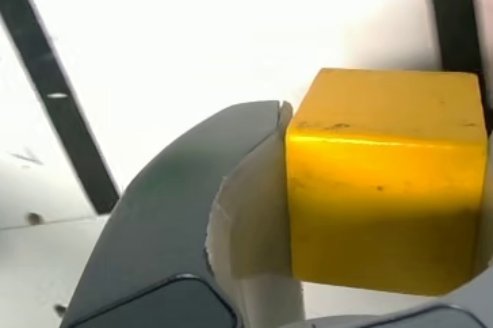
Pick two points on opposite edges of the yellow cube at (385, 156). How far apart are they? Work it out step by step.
Real span ≈ 5.3 cm
Opposite edges: (382, 290), (388, 71)
Apparent span = √((388 - 382)² + (290 - 71)²) = 219 px
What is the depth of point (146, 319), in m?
0.070
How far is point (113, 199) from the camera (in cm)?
28.2
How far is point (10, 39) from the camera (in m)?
0.250
